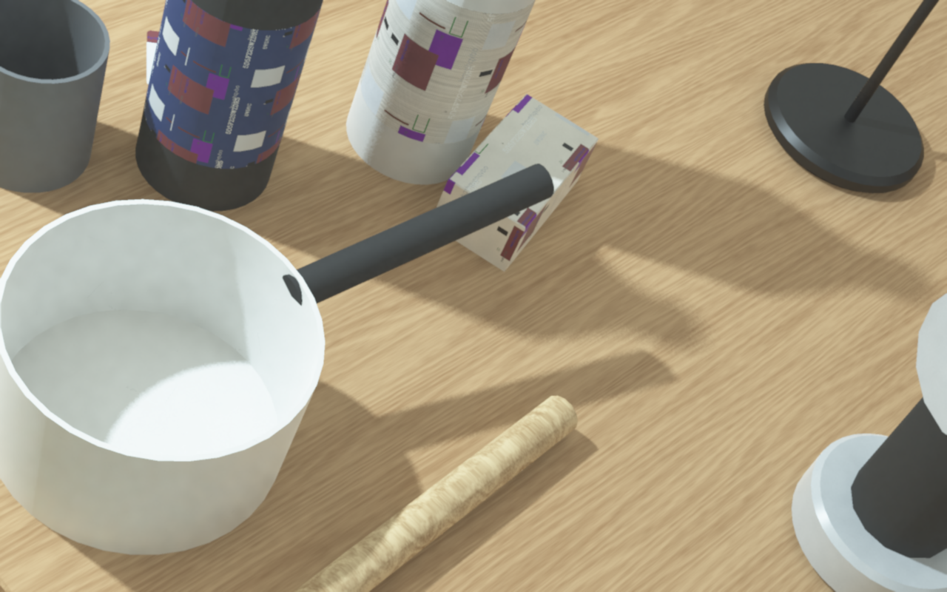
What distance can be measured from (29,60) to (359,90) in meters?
0.213

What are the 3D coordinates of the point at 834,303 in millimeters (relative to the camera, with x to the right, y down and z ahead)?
(256, 5, 1141)

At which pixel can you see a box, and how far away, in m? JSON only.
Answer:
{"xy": [514, 153], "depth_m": 1.072}

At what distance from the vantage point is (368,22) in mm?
1182

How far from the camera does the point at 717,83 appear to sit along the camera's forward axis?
126.0 centimetres

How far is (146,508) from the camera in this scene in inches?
32.12

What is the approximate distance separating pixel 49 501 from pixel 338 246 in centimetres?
27.9

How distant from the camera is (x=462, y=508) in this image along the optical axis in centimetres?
90.9

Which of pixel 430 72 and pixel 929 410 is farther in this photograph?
pixel 430 72

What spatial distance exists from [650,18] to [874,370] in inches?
13.87

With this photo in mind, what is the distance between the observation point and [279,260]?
0.887 m

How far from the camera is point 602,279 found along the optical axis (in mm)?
1087

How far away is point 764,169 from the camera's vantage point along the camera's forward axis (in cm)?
121.2

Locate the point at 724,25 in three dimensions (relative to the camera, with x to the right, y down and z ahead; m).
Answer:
(0.204, -0.220, 1.312)

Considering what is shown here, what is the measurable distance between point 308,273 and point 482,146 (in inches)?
8.80

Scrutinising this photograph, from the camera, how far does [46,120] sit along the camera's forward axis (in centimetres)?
94.2

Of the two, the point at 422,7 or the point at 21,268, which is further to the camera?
the point at 422,7

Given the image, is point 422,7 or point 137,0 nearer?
point 422,7
